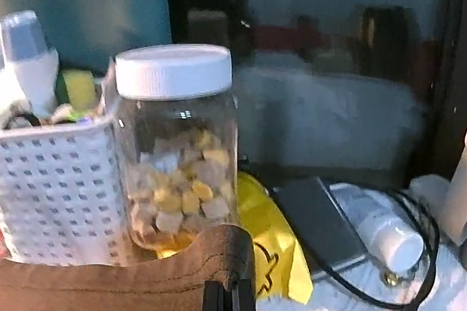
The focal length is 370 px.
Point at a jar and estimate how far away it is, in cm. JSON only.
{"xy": [174, 127], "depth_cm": 19.0}
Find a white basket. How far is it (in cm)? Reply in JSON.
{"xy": [55, 189], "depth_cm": 20.1}
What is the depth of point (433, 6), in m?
0.300
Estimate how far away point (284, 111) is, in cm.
38.6
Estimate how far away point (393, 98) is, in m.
0.365
